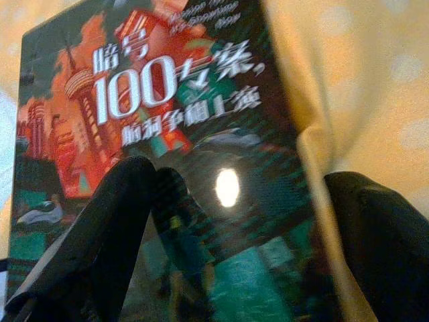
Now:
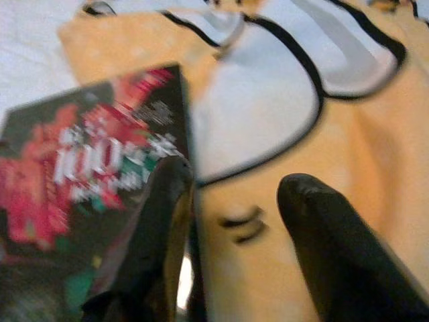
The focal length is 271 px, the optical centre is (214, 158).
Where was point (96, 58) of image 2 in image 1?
out of view
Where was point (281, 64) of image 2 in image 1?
out of view
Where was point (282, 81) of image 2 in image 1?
out of view
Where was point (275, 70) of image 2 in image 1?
out of view
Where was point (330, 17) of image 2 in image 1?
out of view
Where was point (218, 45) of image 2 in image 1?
out of view
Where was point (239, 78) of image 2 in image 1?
out of view
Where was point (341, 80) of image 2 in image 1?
out of view
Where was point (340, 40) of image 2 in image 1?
out of view
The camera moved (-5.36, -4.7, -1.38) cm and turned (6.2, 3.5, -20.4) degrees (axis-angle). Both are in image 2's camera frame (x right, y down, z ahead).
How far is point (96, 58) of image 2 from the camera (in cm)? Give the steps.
Match in image 1: out of view, so can't triangulate
Depth by eye ≈ 22.7 cm
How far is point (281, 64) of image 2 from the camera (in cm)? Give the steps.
Match in image 1: out of view, so can't triangulate
Depth by eye ≈ 16.4 cm
